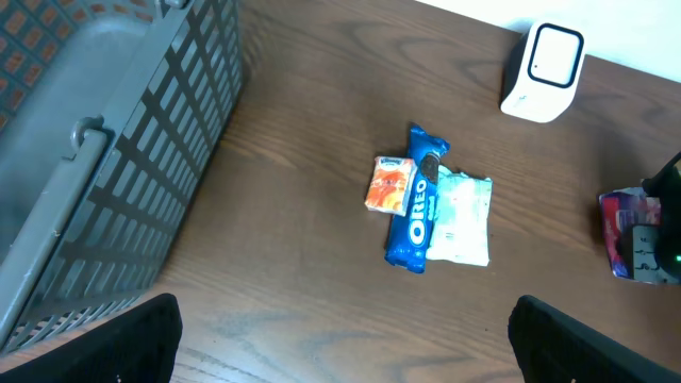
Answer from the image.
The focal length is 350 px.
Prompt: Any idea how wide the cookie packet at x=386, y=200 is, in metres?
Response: ~0.05 metres

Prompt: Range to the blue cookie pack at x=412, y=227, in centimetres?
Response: ~44 centimetres

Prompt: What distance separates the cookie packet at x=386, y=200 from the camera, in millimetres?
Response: ~442 millimetres

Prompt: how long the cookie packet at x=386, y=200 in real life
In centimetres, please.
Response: ~7 centimetres

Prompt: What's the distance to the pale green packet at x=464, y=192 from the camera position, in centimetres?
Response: ~45 centimetres

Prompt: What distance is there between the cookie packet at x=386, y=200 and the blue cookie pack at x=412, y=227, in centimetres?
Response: ~5 centimetres

